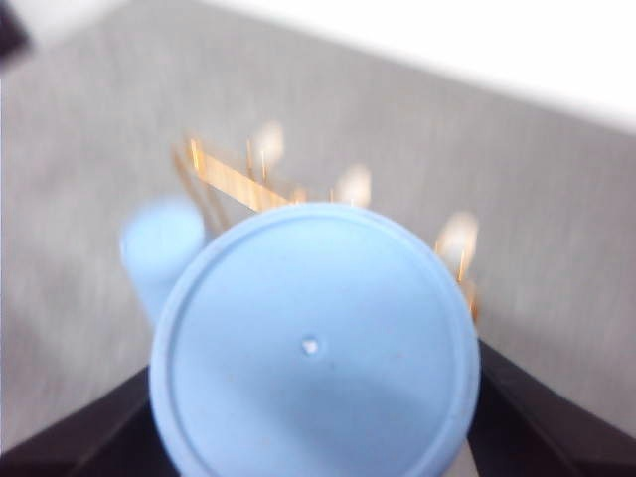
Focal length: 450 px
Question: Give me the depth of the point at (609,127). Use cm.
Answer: 52 cm.

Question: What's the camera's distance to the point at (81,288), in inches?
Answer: 18 in.

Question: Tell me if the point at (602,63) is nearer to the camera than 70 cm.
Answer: Yes.

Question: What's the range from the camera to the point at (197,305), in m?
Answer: 0.09 m.

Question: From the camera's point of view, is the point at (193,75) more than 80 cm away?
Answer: No.

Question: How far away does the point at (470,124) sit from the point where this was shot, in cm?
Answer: 54 cm.

